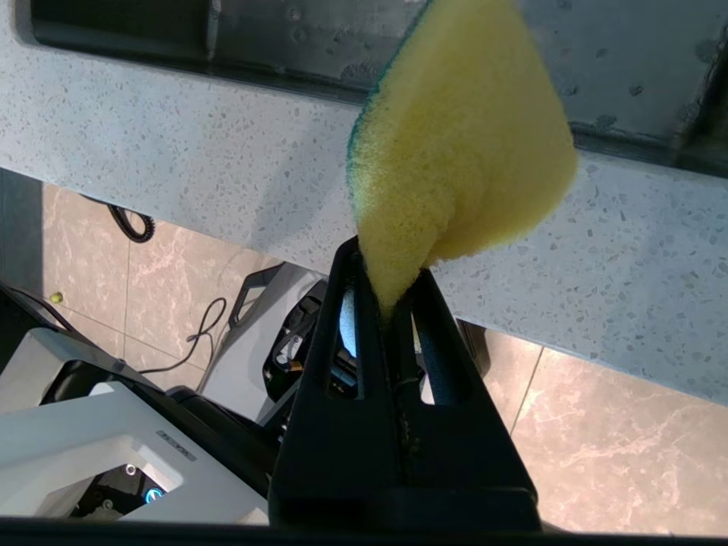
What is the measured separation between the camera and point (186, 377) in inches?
60.54

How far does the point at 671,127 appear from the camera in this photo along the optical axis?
1.292 feet

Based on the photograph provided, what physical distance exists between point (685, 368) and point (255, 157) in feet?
0.849

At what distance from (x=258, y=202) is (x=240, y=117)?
54 mm

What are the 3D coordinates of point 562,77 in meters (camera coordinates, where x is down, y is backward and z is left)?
(-0.162, -0.416, -0.163)

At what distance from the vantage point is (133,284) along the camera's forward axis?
5.089 ft

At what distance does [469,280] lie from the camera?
0.273 meters

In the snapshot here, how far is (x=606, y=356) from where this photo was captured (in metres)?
0.257

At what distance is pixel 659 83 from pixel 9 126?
0.512m

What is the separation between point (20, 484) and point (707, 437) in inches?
48.85

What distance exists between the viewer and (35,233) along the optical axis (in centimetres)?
167.2

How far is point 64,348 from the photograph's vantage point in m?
0.429

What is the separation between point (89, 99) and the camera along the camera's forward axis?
338 mm

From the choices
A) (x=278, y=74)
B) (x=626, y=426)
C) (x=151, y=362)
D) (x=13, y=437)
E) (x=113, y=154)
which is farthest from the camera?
(x=151, y=362)

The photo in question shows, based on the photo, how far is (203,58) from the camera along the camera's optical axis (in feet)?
1.698

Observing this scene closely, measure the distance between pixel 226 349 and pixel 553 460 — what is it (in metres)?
0.822

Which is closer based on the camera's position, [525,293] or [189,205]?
[525,293]

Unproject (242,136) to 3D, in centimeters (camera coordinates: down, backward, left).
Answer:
(-8.6, -30.1, 7.7)

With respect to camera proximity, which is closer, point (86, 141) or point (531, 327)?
point (531, 327)

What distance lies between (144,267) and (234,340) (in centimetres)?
59.6

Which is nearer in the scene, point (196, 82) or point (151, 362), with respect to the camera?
point (196, 82)

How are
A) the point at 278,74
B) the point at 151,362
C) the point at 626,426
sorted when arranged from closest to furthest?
the point at 278,74, the point at 626,426, the point at 151,362

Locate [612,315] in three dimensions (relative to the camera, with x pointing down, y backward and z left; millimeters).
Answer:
(21, -252, -123)
